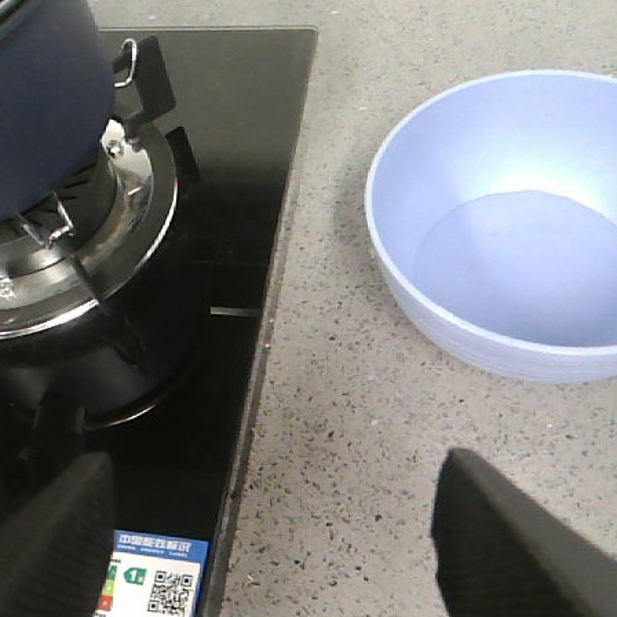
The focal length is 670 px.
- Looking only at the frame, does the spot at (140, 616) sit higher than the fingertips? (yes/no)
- No.
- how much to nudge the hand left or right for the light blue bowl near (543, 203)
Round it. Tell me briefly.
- Approximately 13 cm right.
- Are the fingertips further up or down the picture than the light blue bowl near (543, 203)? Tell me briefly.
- In the picture, the fingertips appear further down.
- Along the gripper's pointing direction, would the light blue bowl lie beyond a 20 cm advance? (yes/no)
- yes
